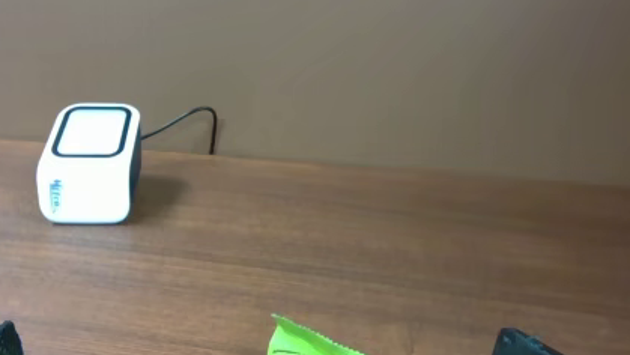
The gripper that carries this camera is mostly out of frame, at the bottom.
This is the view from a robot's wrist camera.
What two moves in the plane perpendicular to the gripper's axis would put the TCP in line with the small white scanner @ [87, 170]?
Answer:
left: 16.2 centimeters; down: 12.1 centimeters
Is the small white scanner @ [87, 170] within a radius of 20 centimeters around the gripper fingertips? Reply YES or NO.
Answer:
NO
